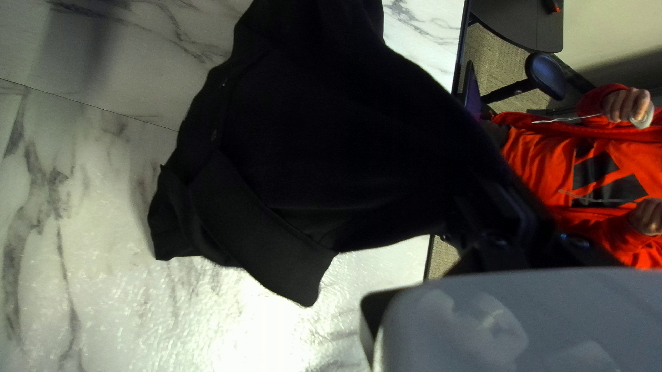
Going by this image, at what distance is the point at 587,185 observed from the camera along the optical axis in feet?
3.832

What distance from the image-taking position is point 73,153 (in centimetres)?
41.4

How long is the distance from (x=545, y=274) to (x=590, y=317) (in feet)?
0.039

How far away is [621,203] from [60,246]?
1416 millimetres

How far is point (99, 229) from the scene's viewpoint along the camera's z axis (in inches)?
16.75

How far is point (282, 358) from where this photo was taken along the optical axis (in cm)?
54.0

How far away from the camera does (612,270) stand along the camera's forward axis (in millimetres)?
79

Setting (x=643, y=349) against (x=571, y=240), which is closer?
(x=643, y=349)

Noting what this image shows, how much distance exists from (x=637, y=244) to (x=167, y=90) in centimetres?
132.5

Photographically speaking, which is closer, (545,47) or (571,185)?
(571,185)

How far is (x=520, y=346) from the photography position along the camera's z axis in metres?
0.063

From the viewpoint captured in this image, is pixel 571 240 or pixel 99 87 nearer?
pixel 571 240

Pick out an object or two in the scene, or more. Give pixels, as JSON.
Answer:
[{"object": "dark cloth", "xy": [302, 145]}]

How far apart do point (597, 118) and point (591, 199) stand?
274 mm

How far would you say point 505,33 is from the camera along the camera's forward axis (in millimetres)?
1142

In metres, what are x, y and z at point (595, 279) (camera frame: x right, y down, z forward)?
(0.054, 0.017, 0.076)

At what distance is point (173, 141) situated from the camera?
1.533 feet

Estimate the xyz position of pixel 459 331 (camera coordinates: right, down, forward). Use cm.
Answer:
(2.3, 2.5, 6.7)
